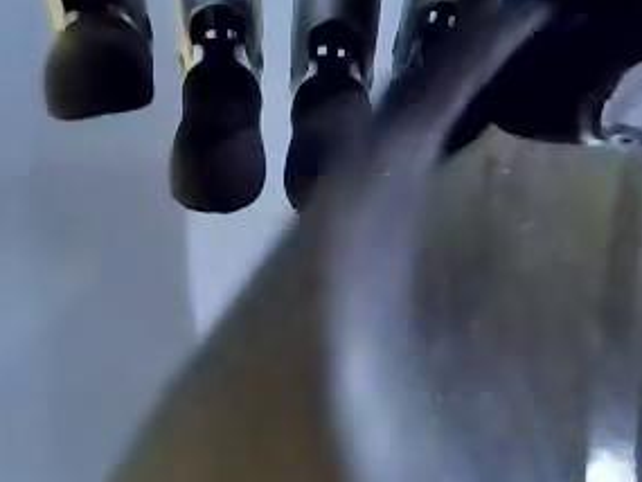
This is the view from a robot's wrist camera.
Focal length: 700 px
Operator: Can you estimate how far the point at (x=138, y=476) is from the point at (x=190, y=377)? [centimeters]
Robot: 1.2 cm
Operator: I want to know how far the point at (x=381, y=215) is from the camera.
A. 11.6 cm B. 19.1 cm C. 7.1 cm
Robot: C
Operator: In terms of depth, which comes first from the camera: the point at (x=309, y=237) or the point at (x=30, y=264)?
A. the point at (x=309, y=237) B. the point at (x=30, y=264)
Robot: A
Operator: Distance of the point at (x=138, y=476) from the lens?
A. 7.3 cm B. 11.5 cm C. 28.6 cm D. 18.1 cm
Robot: A
